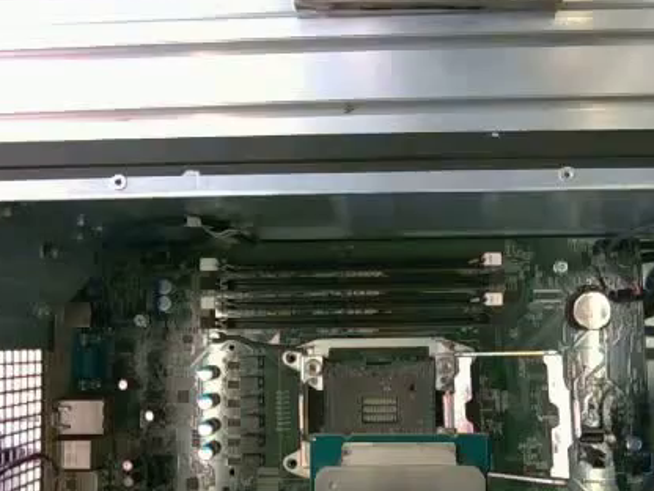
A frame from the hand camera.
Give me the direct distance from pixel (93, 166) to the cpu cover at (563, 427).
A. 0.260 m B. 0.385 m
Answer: A
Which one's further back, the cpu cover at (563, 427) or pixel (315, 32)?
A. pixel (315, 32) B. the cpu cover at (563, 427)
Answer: A
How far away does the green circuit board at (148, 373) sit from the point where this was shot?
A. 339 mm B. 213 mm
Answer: A
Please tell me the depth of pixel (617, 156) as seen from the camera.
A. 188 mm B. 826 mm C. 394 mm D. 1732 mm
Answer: A
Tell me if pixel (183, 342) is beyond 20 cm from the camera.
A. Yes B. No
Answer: A
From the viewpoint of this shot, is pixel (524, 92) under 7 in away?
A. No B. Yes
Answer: A
